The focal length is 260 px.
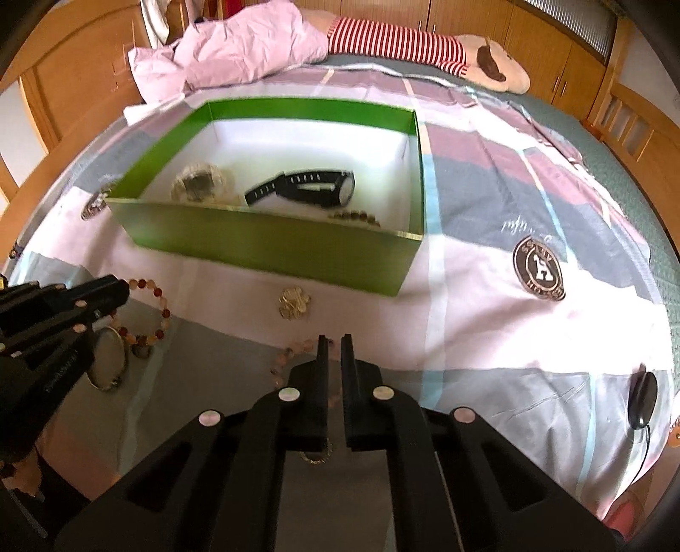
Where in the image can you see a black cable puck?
(641,401)

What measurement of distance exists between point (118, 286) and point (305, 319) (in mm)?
139

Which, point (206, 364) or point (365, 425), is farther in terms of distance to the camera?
point (206, 364)

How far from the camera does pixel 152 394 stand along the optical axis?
151 millimetres

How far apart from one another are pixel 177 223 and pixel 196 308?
7.0 centimetres

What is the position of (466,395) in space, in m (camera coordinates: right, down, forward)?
(0.095, 0.087, 0.160)

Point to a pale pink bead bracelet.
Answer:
(283, 359)

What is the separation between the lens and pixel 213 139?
0.308 metres

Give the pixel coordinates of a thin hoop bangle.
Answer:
(106, 361)

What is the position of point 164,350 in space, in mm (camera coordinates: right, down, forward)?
(-138, 59, 171)

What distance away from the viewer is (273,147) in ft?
1.026

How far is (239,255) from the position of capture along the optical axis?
19.7cm

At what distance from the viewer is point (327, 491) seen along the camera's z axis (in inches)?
4.94

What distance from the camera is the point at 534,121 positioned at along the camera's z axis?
454mm

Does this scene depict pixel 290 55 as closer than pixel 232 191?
No

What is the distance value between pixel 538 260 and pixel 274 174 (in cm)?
31.6

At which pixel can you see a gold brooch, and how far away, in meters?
(293,301), 0.190 meters

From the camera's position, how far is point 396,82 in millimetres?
509

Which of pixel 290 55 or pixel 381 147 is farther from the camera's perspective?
pixel 290 55

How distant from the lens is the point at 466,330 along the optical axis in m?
0.186

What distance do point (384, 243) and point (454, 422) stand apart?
0.109m
